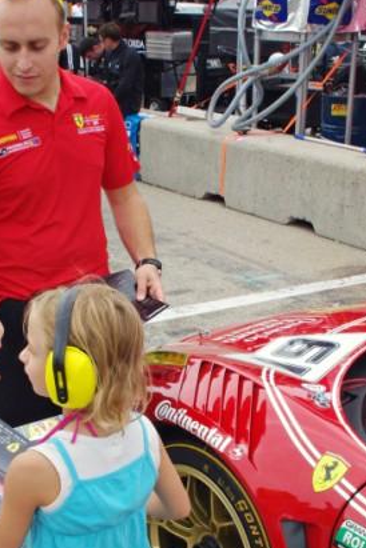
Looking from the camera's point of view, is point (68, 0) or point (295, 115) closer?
point (295, 115)

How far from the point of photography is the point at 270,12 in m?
9.58

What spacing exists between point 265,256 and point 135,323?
5862 mm

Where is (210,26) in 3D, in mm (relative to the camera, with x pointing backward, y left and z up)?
(-17649, -486, 4456)

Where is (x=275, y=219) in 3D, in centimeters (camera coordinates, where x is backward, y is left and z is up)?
(-876, -85, 49)

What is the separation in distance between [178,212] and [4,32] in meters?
6.75

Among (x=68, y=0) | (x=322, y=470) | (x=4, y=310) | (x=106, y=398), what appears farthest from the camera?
(x=68, y=0)

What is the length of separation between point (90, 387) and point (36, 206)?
3.62 feet

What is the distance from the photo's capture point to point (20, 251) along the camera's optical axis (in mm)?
2740

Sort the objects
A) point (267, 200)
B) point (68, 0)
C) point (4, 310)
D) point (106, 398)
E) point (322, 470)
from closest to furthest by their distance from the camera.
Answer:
point (106, 398) → point (322, 470) → point (4, 310) → point (267, 200) → point (68, 0)

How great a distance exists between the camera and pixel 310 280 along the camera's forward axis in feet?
22.8

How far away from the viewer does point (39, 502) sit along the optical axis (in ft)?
5.74

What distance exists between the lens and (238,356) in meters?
2.94

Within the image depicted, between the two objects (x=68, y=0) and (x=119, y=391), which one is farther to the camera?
(x=68, y=0)

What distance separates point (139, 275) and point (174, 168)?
7.32 metres

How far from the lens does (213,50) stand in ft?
51.6

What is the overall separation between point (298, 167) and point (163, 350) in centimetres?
550

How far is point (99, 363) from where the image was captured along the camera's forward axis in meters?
1.75

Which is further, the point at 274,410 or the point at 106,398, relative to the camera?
the point at 274,410

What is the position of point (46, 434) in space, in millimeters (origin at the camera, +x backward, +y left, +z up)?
(-1866, 275, -322)

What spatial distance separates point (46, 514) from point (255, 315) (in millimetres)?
4441

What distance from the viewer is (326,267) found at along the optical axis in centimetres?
731

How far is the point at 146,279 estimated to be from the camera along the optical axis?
2912mm
